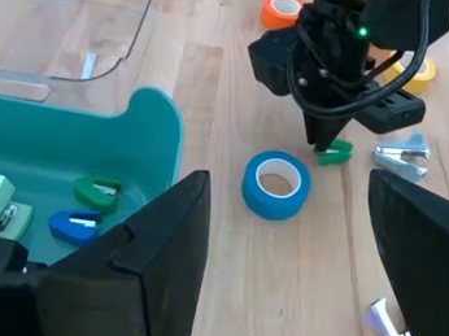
* **the small green plastic staple remover seen at [335, 148] lateral displacement from the jaws:** 7.8 centimeters right.
* **fingers to the small green plastic staple remover seen at [335, 148] forward along the tool axis:** 29.7 centimeters.
